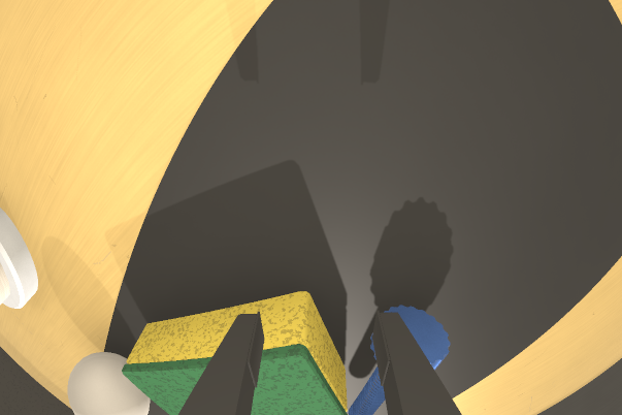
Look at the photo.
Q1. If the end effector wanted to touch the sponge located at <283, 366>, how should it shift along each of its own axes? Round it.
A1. 0.01 m left / 0.03 m down / 0.01 m forward

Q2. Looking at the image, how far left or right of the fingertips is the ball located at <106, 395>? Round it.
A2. 0.14 m left

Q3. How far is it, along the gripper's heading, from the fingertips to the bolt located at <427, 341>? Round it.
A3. approximately 0.02 m

